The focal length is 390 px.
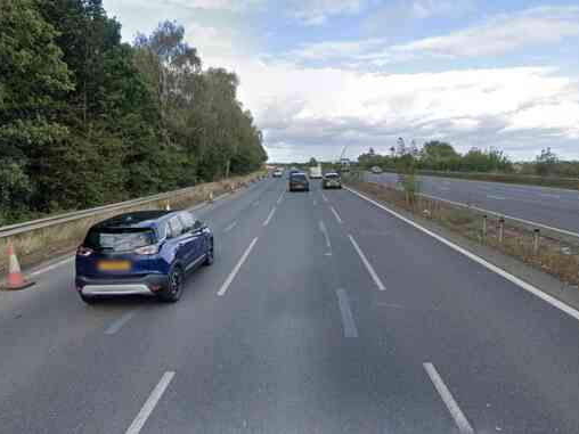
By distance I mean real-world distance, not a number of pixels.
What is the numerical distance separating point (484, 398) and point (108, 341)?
4.52m

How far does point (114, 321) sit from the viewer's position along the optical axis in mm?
5969

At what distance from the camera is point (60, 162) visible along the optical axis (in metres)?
22.8

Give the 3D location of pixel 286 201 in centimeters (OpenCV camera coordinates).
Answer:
(-7, -109, 2658)

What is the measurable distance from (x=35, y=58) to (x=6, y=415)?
18220mm

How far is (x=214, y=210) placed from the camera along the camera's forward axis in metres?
22.3

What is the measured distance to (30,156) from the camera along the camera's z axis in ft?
74.6

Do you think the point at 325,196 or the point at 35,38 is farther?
the point at 325,196

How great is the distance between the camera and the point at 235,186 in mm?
44335

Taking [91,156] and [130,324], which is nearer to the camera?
[130,324]

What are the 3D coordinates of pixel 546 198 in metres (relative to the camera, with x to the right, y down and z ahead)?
(15.87, -1.12, 22.13)

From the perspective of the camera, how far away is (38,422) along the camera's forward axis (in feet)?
11.9

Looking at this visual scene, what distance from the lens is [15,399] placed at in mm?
4022

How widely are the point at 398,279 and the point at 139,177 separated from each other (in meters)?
28.4

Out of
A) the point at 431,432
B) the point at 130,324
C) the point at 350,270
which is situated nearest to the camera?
the point at 431,432

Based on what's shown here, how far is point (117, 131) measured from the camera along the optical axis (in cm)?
2934

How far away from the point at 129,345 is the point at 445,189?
3095 cm

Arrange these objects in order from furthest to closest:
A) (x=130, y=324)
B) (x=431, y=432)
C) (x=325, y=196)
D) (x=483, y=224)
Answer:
(x=325, y=196) > (x=483, y=224) > (x=130, y=324) > (x=431, y=432)

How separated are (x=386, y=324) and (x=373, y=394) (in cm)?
172

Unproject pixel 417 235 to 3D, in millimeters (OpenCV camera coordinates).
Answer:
(4127, 585, 11950)

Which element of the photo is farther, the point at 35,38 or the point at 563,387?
the point at 35,38

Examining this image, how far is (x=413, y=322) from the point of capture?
17.1 ft

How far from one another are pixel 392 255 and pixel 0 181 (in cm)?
1682
